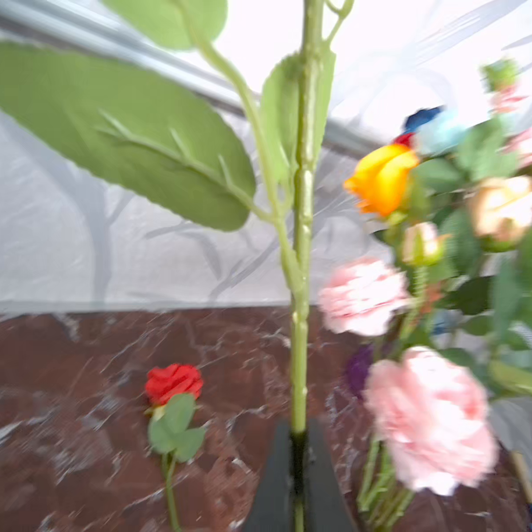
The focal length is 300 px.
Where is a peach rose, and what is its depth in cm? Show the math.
Position in the image: (424, 396)
Edges: (383, 439), (486, 401)
Size in pixels = sqrt((486 - 383)^2 + (439 - 401)^2) = 110 px
True size ≈ 6.4 cm
Distance = focal length * true size / size in pixels = 300 * 6.4 / 110 = 17.5 cm
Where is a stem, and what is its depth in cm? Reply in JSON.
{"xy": [167, 471], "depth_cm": 38.3}
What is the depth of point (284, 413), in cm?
51.1
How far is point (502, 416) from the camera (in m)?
0.731
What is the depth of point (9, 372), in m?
0.393
